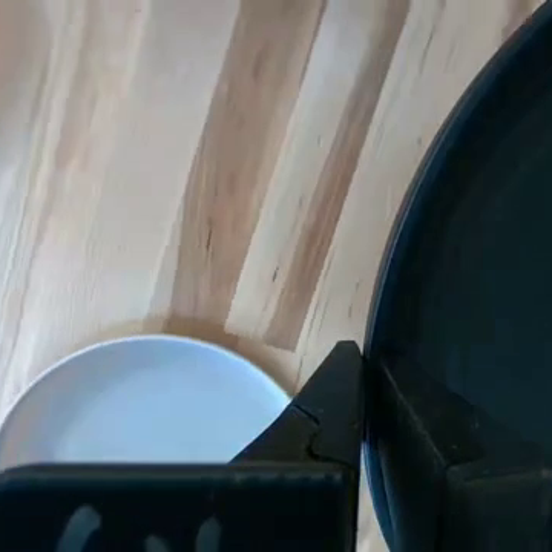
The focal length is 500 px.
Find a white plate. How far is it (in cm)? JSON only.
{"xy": [151, 399], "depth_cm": 29.0}
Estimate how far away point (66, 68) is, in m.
0.263
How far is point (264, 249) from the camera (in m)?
0.290
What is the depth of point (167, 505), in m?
0.035
